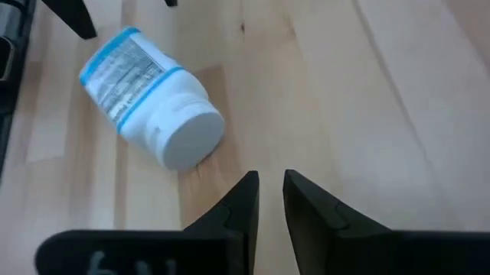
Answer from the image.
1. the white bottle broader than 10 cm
no
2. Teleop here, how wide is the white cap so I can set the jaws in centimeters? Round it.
4 cm
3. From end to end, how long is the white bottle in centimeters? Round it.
8 cm
